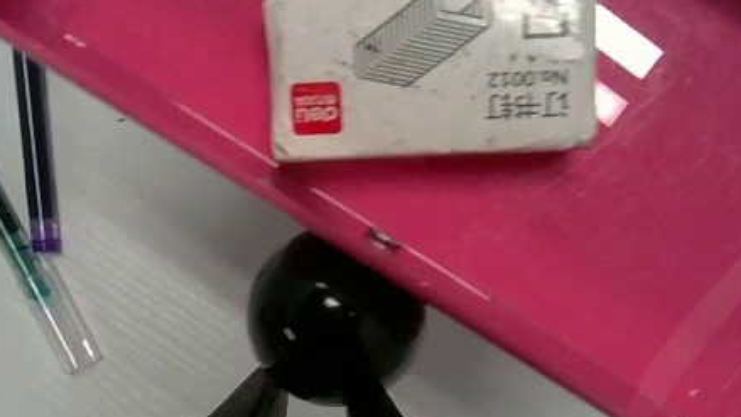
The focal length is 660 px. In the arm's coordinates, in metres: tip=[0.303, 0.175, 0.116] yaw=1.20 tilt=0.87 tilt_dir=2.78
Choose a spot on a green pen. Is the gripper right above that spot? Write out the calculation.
Green pen: pixel (59, 318)
Going straight down, the gripper lands at: (315, 377)
Error right in the picture ≈ -0.102 m
Error up in the picture ≈ 0.009 m
Picture right, in the arm's axes = (cos(yaw), sin(yaw)) = (cos(1.20), sin(1.20)) = (0.362, 0.932)
Picture up, in the arm's axes = (-sin(yaw), cos(yaw)) = (-0.932, 0.362)
Move = error right × picture right + error up × picture up = -0.102 × (0.362, 0.932) + 0.009 × (-0.932, 0.362) = (-0.045, -0.092) m
Goal = tip + move = (0.303, 0.175) + (-0.045, -0.092) = (0.258, 0.083) m
Length of the move = √((-0.045)² + (-0.092)²) = 0.102 m
Lined up (within 0.02 m)? 0.102 ≥ 0.02, so no
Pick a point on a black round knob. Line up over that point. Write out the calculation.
Black round knob: pixel (314, 297)
Going straight down, the gripper lands at: (315, 377)
Error right in the picture ≈ 0.002 m
Error up in the picture ≈ 0.018 m
Picture right, in the arm's axes = (cos(yaw), sin(yaw)) = (cos(1.20), sin(1.20)) = (0.362, 0.932)
Picture up, in the arm's axes = (-sin(yaw), cos(yaw)) = (-0.932, 0.362)
Move = error right × picture right + error up × picture up = 0.002 × (0.362, 0.932) + 0.018 × (-0.932, 0.362) = (-0.016, 0.008) m
Goal = tip + move = (0.303, 0.175) + (-0.016, 0.008) = (0.287, 0.183) m
Length of the move = √((-0.016)² + 0.008²) = 0.018 m
Lined up already (within 0.02 m)? 0.018 < 0.02, so yes
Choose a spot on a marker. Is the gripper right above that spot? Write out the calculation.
Marker: pixel (41, 188)
Going straight down, the gripper lands at: (315, 377)
Error right in the picture ≈ -0.107 m
Error up in the picture ≈ 0.057 m
Picture right, in the arm's axes = (cos(yaw), sin(yaw)) = (cos(1.20), sin(1.20)) = (0.362, 0.932)
Picture up, in the arm's axes = (-sin(yaw), cos(yaw)) = (-0.932, 0.362)
Move = error right × picture right + error up × picture up = -0.107 × (0.362, 0.932) + 0.057 × (-0.932, 0.362) = (-0.092, -0.079) m
Goal = tip + move = (0.303, 0.175) + (-0.092, -0.079) = (0.211, 0.096) m
Length of the move = √((-0.092)² + (-0.079)²) = 0.121 m
Lined up (within 0.02 m)? 0.121 ≥ 0.02, so no
